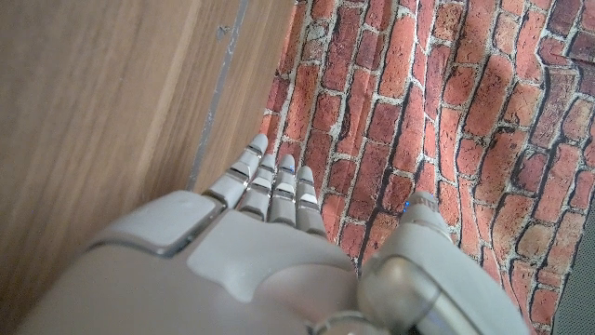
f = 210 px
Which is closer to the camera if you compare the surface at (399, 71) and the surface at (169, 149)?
The surface at (169, 149).
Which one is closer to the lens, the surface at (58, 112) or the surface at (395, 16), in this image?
The surface at (58, 112).
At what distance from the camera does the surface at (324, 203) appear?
About 53.4 cm.
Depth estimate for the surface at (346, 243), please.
About 54.1 cm.
